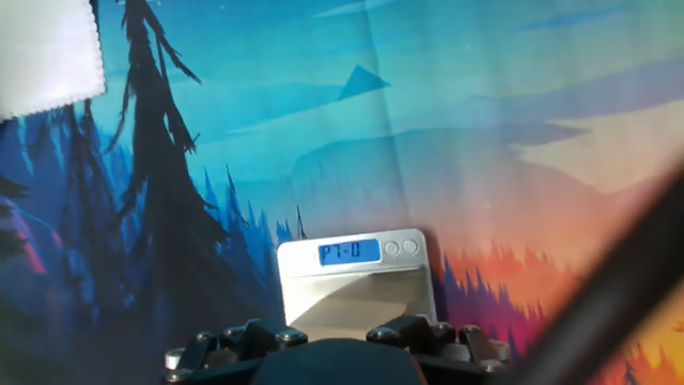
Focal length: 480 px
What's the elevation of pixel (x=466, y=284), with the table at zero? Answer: 0.0 cm
